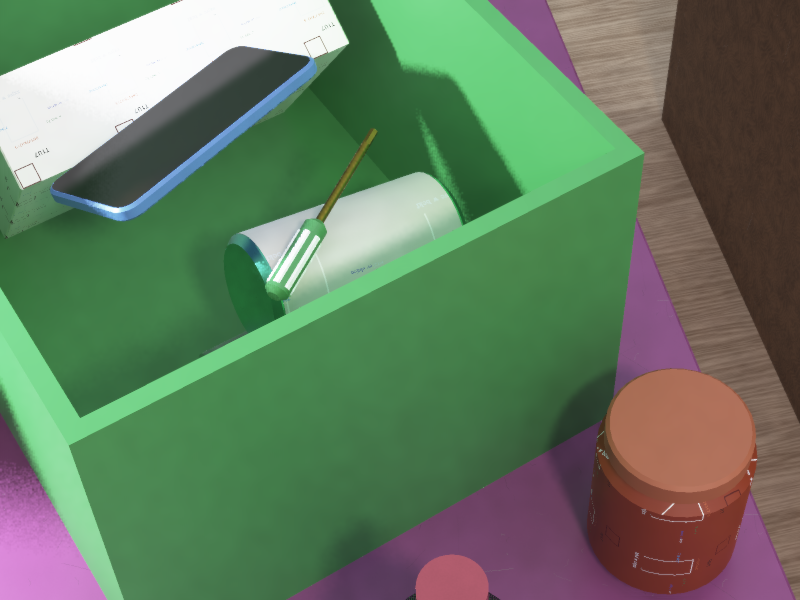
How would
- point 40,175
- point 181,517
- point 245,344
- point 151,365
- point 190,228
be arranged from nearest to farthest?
point 245,344 → point 181,517 → point 40,175 → point 151,365 → point 190,228

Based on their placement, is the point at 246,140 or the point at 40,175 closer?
the point at 40,175

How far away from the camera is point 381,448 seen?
79.5 cm

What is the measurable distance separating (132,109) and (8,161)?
0.074 metres

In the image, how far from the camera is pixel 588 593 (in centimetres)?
84.4

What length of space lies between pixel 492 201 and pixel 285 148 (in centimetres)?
20.7

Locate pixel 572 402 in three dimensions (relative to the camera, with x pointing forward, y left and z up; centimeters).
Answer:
(87.8, -9.7, -5.7)

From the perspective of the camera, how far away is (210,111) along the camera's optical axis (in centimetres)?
83.1

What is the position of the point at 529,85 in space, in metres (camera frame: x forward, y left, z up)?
(0.795, -0.066, 0.109)

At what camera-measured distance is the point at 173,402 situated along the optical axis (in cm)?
67.1

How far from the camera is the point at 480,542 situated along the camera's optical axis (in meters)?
0.866

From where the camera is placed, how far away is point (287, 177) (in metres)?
1.039

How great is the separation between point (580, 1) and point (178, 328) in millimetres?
1391

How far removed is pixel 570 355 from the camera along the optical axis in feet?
2.753

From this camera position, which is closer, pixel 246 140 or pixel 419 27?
pixel 419 27

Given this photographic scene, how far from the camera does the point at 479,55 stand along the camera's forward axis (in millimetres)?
830

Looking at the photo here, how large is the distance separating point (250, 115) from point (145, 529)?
22.6cm
